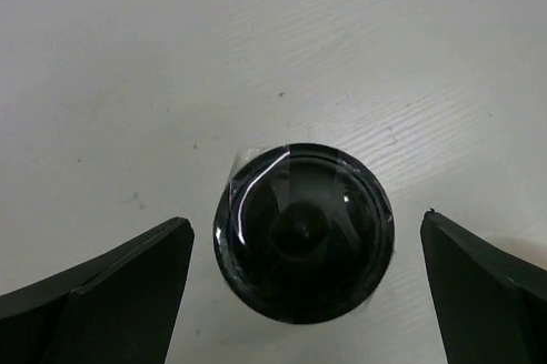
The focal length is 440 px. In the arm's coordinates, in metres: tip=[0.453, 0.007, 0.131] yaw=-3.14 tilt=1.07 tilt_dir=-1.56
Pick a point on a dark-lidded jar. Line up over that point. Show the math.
Dark-lidded jar: pixel (301, 233)
Going straight down, the gripper lands at: (305, 225)
Offset right in the image: about 0.002 m
Offset up in the image: about -0.004 m
Image right, in the arm's axes = (cos(yaw), sin(yaw)) = (cos(-3.14), sin(-3.14)) = (-1.000, -0.002)
Image up, in the arm's axes = (-sin(yaw), cos(yaw)) = (0.002, -1.000)
Move = offset right * image right + offset up * image up = 0.002 * (-1.000, -0.002) + (-0.004) * (0.002, -1.000) = (-0.002, 0.004) m
Target = tip + move = (0.453, 0.007) + (-0.002, 0.004) = (0.451, 0.011) m
Distance to move = sqrt((-0.002)^2 + 0.004^2) = 0.004 m
Already lined up (within 0.02 m)? 0.004 < 0.02, so yes
